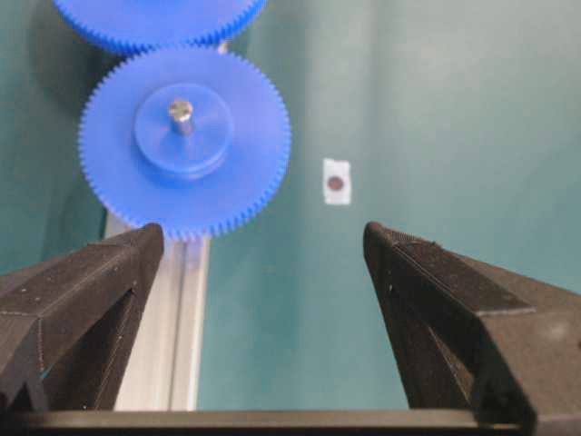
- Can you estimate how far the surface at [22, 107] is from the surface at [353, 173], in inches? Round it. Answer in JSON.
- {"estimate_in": 9}
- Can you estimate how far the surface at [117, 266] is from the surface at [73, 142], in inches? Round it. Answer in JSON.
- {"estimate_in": 11}
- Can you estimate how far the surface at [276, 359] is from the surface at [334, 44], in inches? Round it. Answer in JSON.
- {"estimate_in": 9}
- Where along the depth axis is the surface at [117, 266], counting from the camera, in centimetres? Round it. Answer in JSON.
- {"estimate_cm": 13}
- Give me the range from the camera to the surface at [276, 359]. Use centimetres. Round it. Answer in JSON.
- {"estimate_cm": 34}
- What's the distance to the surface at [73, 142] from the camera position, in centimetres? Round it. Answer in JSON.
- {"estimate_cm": 38}
